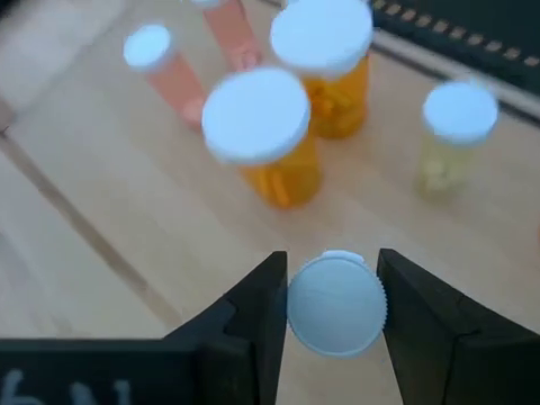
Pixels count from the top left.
A caption banner slides in from one edge of the photo. From which edge, bottom or top, must it come to cover the small white-capped bottle at <153, 56> before the white cap at <336, 293>? Top.
Suppose the camera faces due south. Is the small white-capped bottle at <153, 56> on the west or east side of the small pale bottle at <461, 105>? East.
If the camera were level and pointing due south, would the small pale bottle at <461, 105> be toward the west or east? West.
From the camera's view, a person staring at the small white-capped bottle at <153, 56> hears 'look at the white cap at <336, 293>'. Which way do they turn, right or left? Right.
If you crop this photo a little at a time from the bottom edge, which of the small white-capped bottle at <153, 56> or the white cap at <336, 293> gets cut off first? The white cap.
When painting this scene from back to front, would the white cap at <336, 293> be painted before the small pale bottle at <461, 105>? No.
